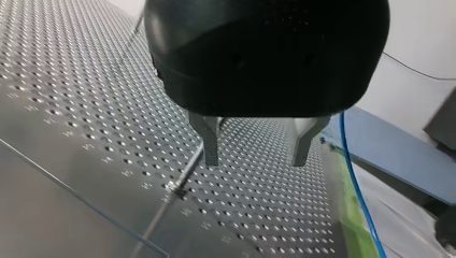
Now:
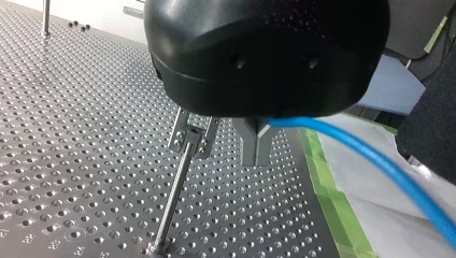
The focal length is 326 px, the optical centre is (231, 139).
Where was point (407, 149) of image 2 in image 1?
[445, 237]
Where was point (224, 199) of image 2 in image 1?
[248, 186]
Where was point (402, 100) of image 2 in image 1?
[449, 190]
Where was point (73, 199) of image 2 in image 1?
[115, 128]
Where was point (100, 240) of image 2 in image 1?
[128, 161]
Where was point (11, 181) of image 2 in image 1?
[69, 95]
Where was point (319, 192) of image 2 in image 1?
[345, 224]
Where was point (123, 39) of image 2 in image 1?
hidden
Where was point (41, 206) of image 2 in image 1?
[87, 120]
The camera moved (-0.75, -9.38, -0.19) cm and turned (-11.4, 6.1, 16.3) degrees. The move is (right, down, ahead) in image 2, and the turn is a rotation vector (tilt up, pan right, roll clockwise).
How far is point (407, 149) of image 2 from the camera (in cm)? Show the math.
Same point in image 1: (445, 237)
Lens distortion: small
With the camera's turn undone = (445, 237) rotated by (11.4, -6.1, -16.3) degrees = (403, 113)
Parallax in y = 113 - 149 = -36 px
Pixels from centre = 113 - 139 = -26 px
Depth = (focal length * move down - pixels from centre * move ahead) / parallax = (326 * (-9.38) - (-26) * (-0.19)) / (-36) = (-3057.88 - 4.94) / (-36) = -3062.82 / (-36) = 85.1 cm
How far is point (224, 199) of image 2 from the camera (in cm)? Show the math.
Same point in image 1: (248, 186)
Lens distortion: small
With the camera's turn undone = (248, 186) rotated by (11.4, -6.1, -16.3) degrees = (217, 120)
Parallax in y = 120 - 199 = -79 px
Pixels from centre = 120 - 139 = -19 px
Depth = (focal length * move down - pixels from centre * move ahead) / parallax = (326 * (-9.38) - (-19) * (-0.19)) / (-79) = (-3057.88 - 3.61) / (-79) = -3061.49 / (-79) = 38.8 cm
